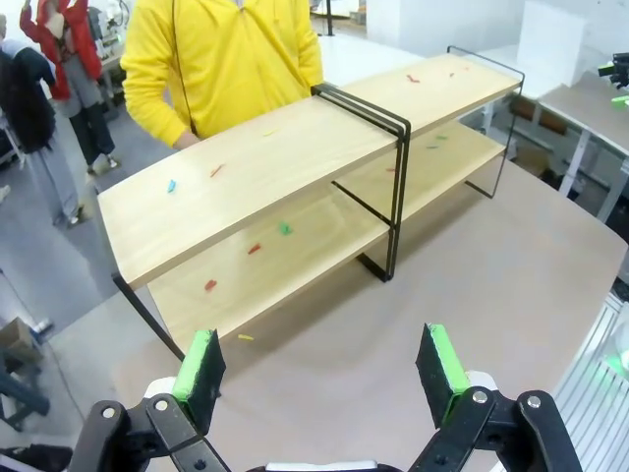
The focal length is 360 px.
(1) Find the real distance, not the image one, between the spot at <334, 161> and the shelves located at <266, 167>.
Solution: About 8.6 centimeters, straight-line.
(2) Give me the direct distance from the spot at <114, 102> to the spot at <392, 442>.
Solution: I'd say 484.3 centimeters.
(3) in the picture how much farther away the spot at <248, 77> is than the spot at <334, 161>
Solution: Looks like 39.6 centimeters.
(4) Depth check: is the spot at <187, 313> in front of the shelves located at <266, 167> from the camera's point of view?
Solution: no
